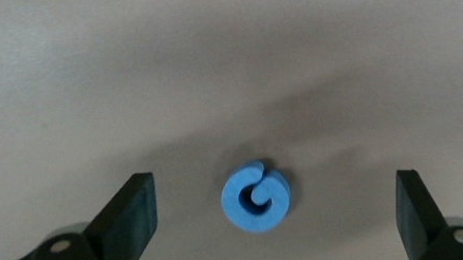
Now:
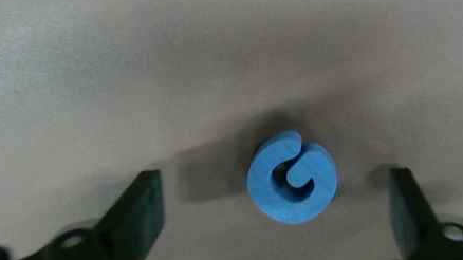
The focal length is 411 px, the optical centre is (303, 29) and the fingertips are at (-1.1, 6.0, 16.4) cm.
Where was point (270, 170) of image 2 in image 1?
[239, 190]
